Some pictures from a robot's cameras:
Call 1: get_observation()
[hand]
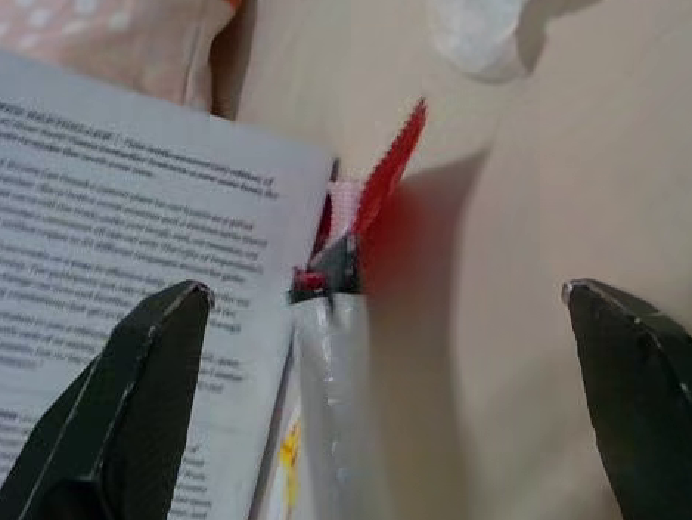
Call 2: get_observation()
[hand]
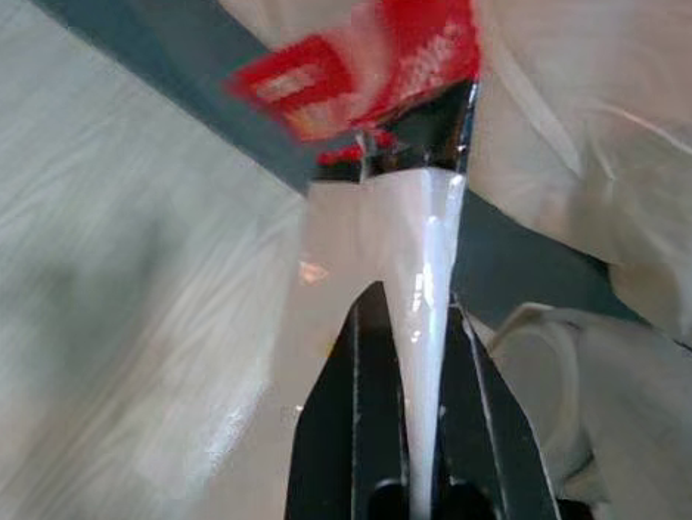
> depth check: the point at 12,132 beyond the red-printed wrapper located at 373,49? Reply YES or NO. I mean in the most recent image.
YES
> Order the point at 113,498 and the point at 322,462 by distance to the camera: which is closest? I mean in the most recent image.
the point at 322,462
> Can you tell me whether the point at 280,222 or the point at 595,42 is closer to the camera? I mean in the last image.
the point at 595,42
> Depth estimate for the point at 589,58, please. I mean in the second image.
approximately 28.8 centimeters
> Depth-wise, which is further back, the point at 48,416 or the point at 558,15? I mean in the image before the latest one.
the point at 558,15
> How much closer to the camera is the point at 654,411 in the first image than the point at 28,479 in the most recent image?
41.4 centimeters
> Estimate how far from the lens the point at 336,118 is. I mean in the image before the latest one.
approximately 24.7 centimeters
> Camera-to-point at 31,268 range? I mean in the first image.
approximately 20.4 centimeters
